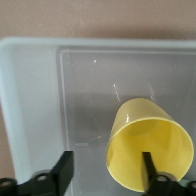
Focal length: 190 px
distance camera the spot at (35, 184)
Measure in cm.
=> 11.2 cm.
distance camera the spot at (34, 5)
Measure in cm.
=> 21.1 cm.
distance camera the cup @ (149, 143)
Measure in cm.
=> 22.5 cm.
distance camera the spot at (59, 89)
Measure in cm.
=> 23.5 cm.
distance camera the spot at (35, 26)
Measure in cm.
=> 21.7 cm.
distance camera the spot at (101, 47)
Measure in cm.
=> 21.8 cm.
Estimate the distance between the camera and the spot at (34, 176). Measure in cm.
=> The depth is 12.1 cm.
What is the distance between the camera and the spot at (148, 98)? Measure in cm.
=> About 23.3 cm.
